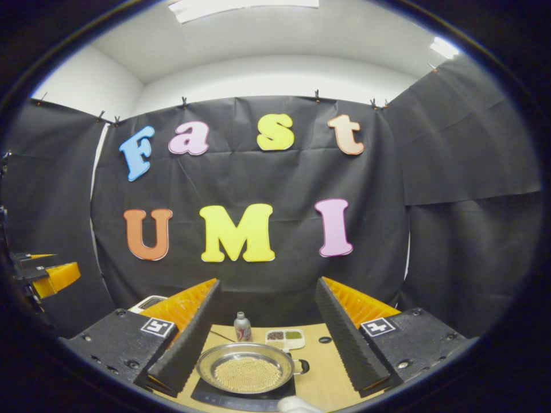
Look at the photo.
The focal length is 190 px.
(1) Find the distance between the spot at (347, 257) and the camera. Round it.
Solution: 32 in
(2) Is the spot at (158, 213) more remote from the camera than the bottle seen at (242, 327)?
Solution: Yep
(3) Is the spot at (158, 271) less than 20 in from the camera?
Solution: Nope
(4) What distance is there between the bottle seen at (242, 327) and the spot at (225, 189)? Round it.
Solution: 27 in
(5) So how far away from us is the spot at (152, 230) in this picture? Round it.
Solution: 31 in
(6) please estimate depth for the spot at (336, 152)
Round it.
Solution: 34 in
